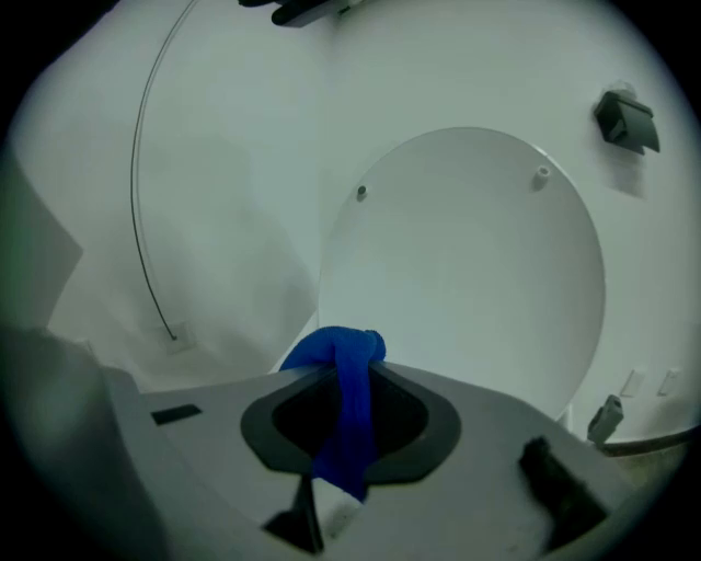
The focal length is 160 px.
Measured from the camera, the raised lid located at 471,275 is 6.3 inches away.
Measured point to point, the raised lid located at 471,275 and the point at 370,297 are 5.1 inches apart.
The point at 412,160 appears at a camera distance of 7.8 inches.
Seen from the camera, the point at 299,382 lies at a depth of 2.7 inches.
